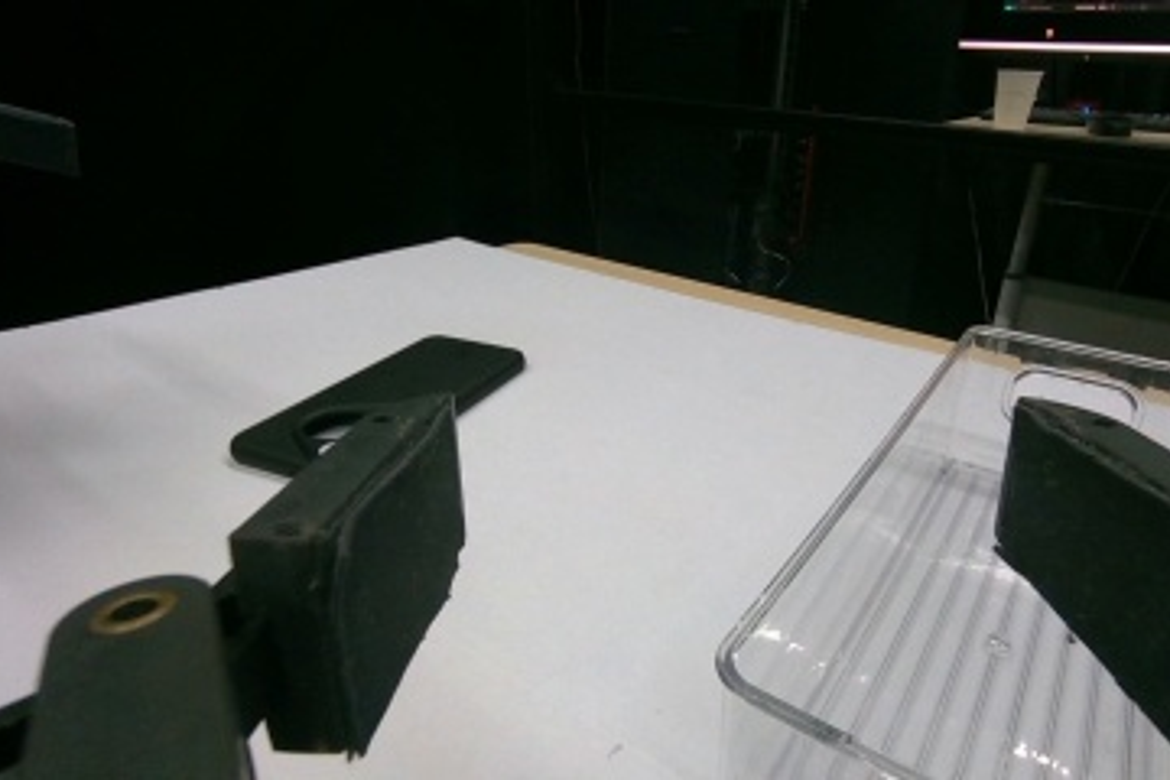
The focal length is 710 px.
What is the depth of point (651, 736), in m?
0.21
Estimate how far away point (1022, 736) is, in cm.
21.4
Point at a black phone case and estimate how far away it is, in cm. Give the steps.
Pixel: (443, 365)
Opposite edges: (231, 453), (514, 348)
Apparent span = sqrt((514 - 231)**2 + (453 - 348)**2) = 302 px
Actual span ~ 17.0 cm
Depth = focal length * actual span / apparent span = 710 * 17.0 / 302 = 40.0 cm
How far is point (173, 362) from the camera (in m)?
0.44
